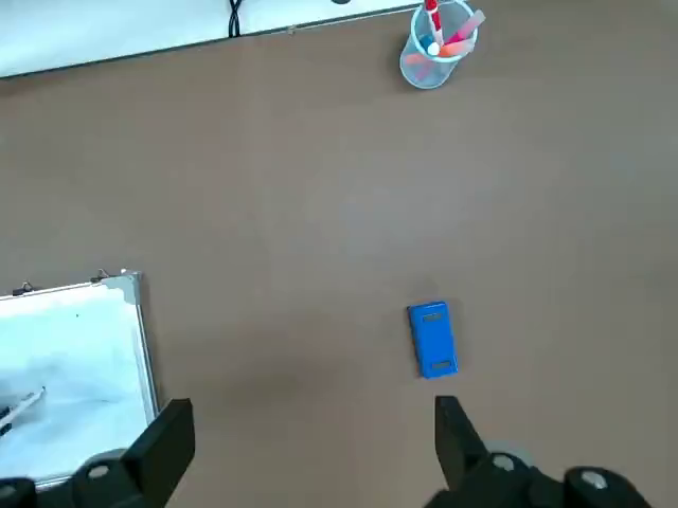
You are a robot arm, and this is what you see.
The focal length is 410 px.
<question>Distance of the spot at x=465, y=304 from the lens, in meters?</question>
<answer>0.634</answer>
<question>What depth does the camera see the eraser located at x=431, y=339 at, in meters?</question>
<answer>0.601</answer>
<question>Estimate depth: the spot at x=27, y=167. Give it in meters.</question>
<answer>0.623</answer>
